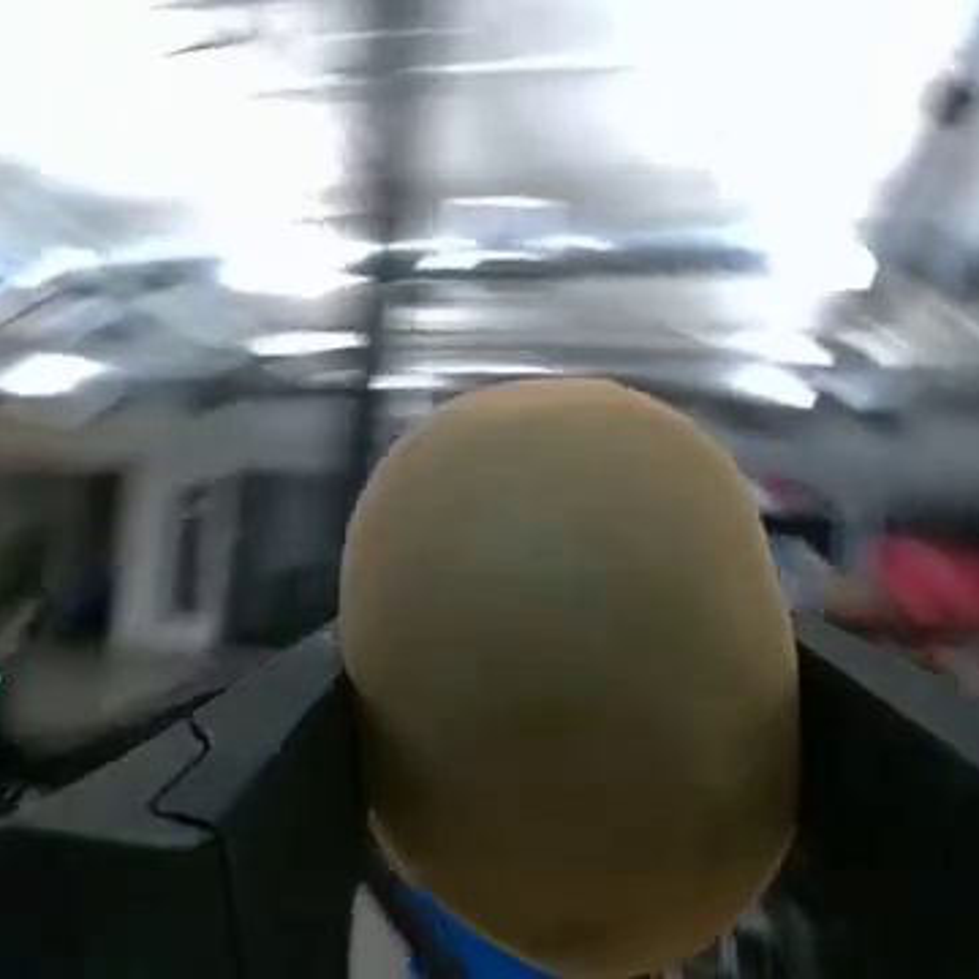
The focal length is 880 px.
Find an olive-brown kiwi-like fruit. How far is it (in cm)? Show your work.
Position in the image: (575, 654)
Opposite edges: (361, 717), (796, 642)
Apparent size = √((796 - 361)² + (717 - 642)²) = 441 px
Physical size ≈ 4.2 cm
Depth = focal length × physical size / apparent size = 880 × 4.2 / 441 = 8.4 cm
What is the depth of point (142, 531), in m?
4.358
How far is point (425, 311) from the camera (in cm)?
428.4
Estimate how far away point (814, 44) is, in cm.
265.0
